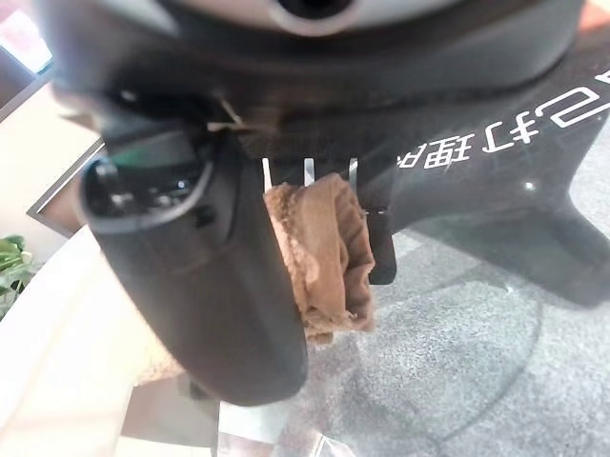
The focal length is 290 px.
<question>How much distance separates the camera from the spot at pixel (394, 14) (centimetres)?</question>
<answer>4.3 centimeters.</answer>
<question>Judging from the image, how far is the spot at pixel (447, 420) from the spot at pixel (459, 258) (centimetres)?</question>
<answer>23.7 centimeters.</answer>
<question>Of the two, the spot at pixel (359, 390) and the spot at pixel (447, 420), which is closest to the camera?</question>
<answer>The spot at pixel (447, 420).</answer>
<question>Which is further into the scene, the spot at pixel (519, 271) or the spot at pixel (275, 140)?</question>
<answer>The spot at pixel (519, 271).</answer>
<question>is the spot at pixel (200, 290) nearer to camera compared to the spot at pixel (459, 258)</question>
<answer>Yes.</answer>
